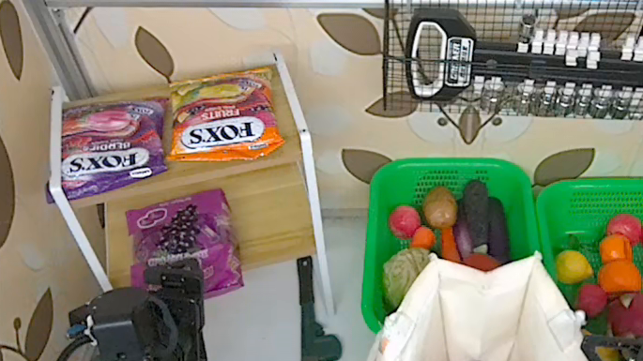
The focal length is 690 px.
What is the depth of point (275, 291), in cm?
110.6
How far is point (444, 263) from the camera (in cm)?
78.1
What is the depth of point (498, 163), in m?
1.173
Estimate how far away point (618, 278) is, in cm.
106.9
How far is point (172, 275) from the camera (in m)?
0.785
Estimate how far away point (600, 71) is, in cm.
83.1
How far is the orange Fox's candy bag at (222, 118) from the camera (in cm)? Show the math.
Actual size ≈ 12.4 cm
Edges: (170, 125), (274, 111)
Size in the image = √((274 − 170)² + (125 − 111)²) = 105 px
Depth = focal length × actual size ÷ size in the image = 690 × 12.4 ÷ 105 = 81.5 cm
